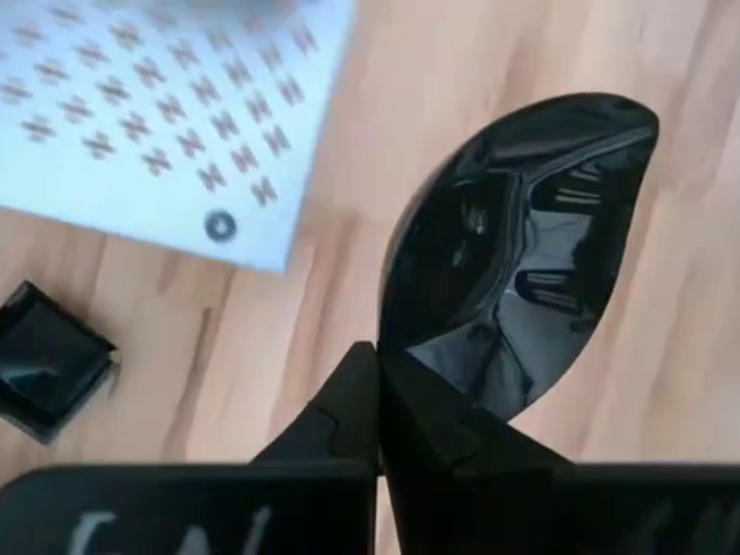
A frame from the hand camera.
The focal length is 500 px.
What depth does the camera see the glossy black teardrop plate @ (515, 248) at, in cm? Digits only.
12.2
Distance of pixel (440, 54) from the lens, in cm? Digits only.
30.3
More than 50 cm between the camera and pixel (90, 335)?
No
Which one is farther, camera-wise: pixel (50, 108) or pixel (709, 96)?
pixel (709, 96)
